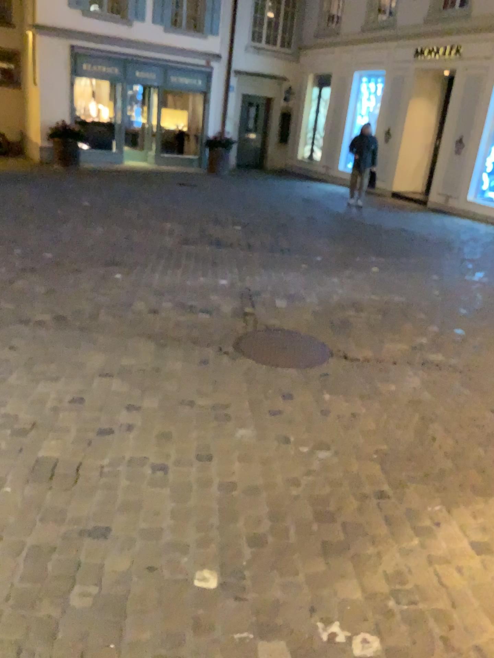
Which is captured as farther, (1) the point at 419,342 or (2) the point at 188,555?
(1) the point at 419,342

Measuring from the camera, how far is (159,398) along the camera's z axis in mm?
3131

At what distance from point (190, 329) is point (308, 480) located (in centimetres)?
192

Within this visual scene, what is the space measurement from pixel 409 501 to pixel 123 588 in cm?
131

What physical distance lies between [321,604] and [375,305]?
3370mm

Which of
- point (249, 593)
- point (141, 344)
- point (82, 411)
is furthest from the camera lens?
point (141, 344)

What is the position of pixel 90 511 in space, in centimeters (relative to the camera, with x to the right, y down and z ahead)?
(-61, 75, 218)

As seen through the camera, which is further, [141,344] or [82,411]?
[141,344]

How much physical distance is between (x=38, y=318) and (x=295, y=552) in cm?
280

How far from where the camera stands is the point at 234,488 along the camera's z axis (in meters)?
2.42

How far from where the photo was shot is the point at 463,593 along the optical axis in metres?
2.00

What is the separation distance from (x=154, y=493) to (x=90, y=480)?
0.29 m

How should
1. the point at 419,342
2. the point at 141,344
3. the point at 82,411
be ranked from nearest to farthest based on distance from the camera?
the point at 82,411 < the point at 141,344 < the point at 419,342

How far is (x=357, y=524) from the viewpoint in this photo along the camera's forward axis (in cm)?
229

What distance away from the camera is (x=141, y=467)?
8.17 feet

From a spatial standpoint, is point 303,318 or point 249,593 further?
point 303,318

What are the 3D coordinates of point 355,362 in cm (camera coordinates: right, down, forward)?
(78, 29, 395)

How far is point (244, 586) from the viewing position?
6.23 feet

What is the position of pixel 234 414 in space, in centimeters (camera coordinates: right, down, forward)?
(-7, 51, 305)

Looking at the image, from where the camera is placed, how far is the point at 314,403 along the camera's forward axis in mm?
3281

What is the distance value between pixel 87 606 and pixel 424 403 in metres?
2.33

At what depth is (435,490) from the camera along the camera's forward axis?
256 cm

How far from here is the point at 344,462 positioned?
2715 mm
